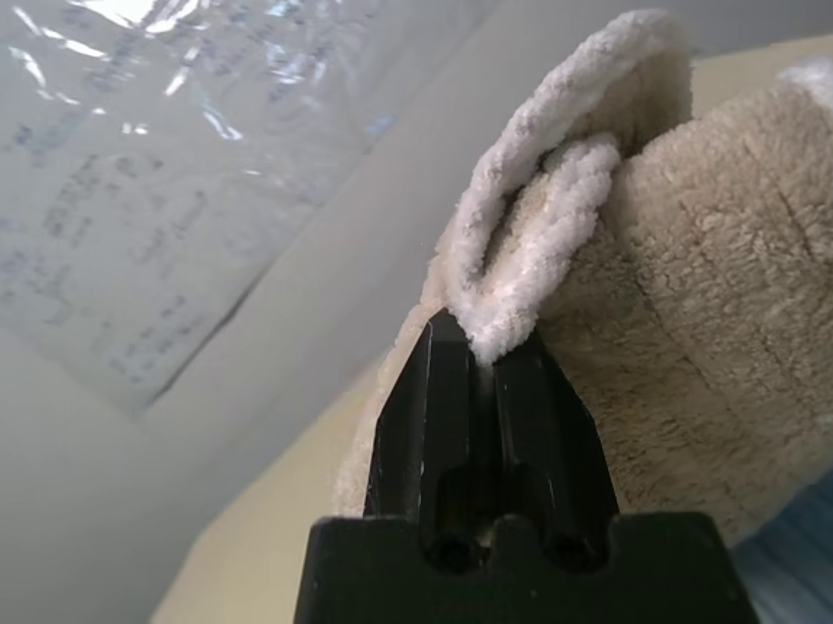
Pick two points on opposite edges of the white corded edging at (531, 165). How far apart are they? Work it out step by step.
Physical size ≈ 2.4 cm
Opposite edges: (493, 145), (601, 202)
Size in pixels = √((601 − 493)² + (202 − 145)²) = 122 px
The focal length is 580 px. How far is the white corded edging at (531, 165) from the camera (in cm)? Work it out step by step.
Depth = focal length × physical size ÷ size in pixels = 580 × 2.4 ÷ 122 = 11.4 cm
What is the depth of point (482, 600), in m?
0.061
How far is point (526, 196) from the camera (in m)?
0.115
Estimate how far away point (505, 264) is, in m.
0.112
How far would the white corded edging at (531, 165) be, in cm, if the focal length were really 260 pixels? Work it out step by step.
Depth = focal length × physical size ÷ size in pixels = 260 × 2.4 ÷ 122 = 5.1 cm
